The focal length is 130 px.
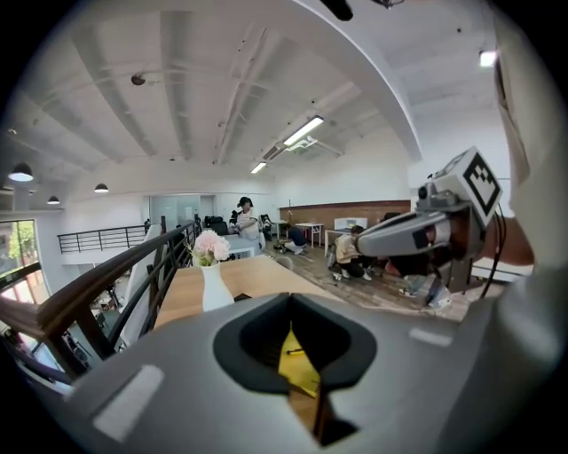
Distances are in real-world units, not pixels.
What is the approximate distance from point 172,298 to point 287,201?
5490 millimetres

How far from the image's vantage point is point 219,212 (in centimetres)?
552.8

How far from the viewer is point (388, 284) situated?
1849 millimetres

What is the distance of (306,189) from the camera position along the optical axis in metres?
4.754

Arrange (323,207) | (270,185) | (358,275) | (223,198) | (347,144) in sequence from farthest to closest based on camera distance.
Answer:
(270,185) > (223,198) > (323,207) > (347,144) > (358,275)

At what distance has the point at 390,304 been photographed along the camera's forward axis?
4.534ft

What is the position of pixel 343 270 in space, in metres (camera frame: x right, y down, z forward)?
(1.051, 0.826, 2.345)

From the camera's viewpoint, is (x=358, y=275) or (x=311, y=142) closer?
(x=358, y=275)

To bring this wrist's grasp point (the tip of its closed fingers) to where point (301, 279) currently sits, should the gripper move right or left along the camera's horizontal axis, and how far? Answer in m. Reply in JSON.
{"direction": "right", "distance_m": 0.082}

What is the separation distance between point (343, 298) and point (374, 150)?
3326 millimetres

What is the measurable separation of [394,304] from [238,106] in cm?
433.4

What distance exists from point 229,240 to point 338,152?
3.520m

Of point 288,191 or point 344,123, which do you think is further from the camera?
point 288,191

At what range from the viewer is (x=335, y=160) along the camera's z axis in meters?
3.624

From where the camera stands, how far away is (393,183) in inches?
96.42

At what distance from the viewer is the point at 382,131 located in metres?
2.394

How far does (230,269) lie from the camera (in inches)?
38.89

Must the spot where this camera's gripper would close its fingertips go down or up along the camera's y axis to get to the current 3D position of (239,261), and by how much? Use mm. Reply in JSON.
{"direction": "down", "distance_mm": 263}

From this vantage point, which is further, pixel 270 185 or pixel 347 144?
pixel 270 185

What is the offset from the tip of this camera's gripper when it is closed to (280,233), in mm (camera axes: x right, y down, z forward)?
(-320, 244, 5860)

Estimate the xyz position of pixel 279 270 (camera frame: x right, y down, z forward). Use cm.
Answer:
(-5.9, 32.3, 97.4)

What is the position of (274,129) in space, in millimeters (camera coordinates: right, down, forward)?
(-334, -2671, 3158)

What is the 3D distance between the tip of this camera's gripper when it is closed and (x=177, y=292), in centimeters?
88.7

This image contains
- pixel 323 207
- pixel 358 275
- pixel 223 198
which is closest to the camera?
pixel 358 275

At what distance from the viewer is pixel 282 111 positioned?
97.82 inches

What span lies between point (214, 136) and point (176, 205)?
3.982 meters

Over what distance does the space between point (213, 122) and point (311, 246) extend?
4714mm
